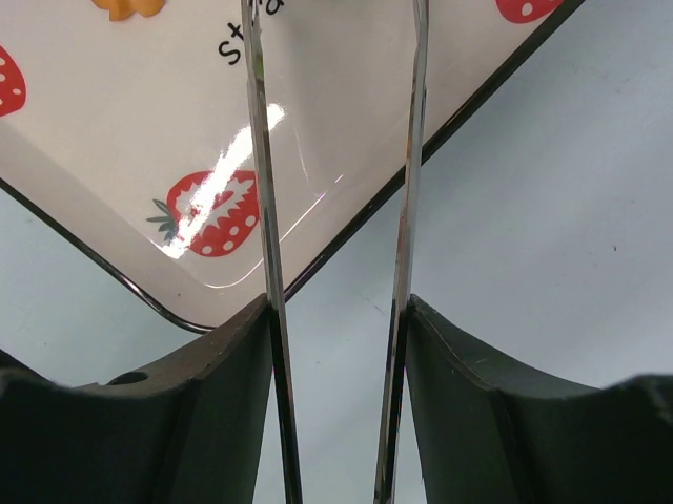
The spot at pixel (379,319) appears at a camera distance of 24.1 centimetres.
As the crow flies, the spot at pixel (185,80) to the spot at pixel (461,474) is 20.5 centimetres.
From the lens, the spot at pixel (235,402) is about 9.0 centimetres away.
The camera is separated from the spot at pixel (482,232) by 22.4 centimetres.
